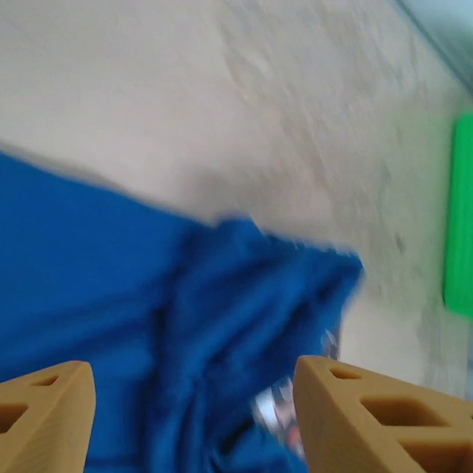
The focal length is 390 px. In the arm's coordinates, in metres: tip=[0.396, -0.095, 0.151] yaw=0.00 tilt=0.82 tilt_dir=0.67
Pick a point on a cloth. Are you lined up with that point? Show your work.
Cloth: at (47, 270)
Spot straight below the gripper: (27, 305)
Error right in the image ≈ 0.010 m
Error up in the image ≈ 0.017 m
Image right, in the arm's axes = (cos(yaw), sin(yaw)) = (cos(0.00), sin(0.00)) = (1.000, 0.000)
Image up, in the arm's axes = (-sin(yaw), cos(yaw)) = (0.000, 1.000)
Move = error right × image right + error up × image up = 0.010 × (1.000, 0.000) + 0.017 × (0.000, 1.000) = (0.010, 0.017) m
Target = tip + move = (0.396, -0.095) + (0.010, 0.017) = (0.406, -0.078) m
Distance to move = √(0.010² + 0.017²) = 0.01972 m
Lined up (within 0.02 m)? 0.01972 < 0.02, so yes
